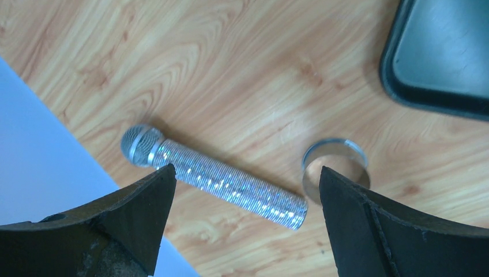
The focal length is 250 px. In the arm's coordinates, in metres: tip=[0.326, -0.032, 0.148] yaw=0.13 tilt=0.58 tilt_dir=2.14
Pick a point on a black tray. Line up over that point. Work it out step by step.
Black tray: pixel (435, 56)
Going straight down, the gripper lands at: (280, 112)
Error right in the picture ~ 0.134 m
Error up in the picture ~ 0.063 m
Picture right, in the arm's axes = (cos(yaw), sin(yaw)) = (cos(0.13), sin(0.13)) = (0.992, 0.130)
Picture up, in the arm's axes = (-sin(yaw), cos(yaw)) = (-0.130, 0.992)
Move = error right * picture right + error up * picture up = 0.134 * (0.992, 0.130) + 0.063 * (-0.130, 0.992) = (0.125, 0.080) m
Goal = tip + move = (0.326, -0.032) + (0.125, 0.080) = (0.451, 0.048) m
Distance to move = sqrt(0.125**2 + 0.080**2) = 0.148 m
Lined up to begin with (within 0.02 m)? 0.148 >= 0.02, so no
